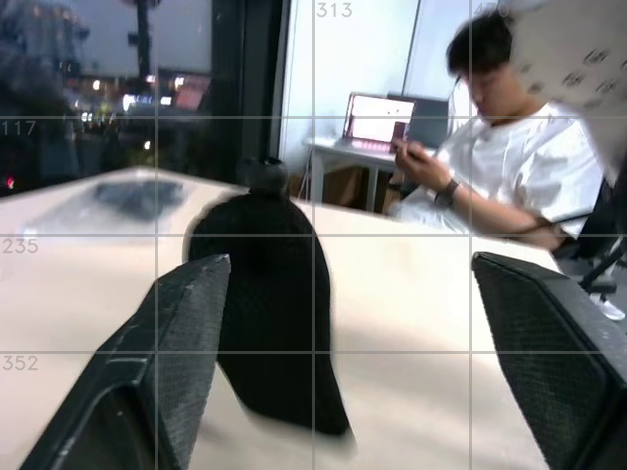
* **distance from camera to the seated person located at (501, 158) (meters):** 0.904
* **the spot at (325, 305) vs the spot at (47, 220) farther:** spot at (47, 220)
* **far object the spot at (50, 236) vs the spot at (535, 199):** spot at (535, 199)
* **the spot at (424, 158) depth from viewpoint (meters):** 0.878
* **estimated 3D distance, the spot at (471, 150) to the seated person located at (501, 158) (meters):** 0.074
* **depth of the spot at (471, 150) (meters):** 0.949
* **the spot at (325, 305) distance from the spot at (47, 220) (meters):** 0.538
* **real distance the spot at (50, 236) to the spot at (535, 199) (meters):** 0.908
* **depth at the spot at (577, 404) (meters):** 0.062
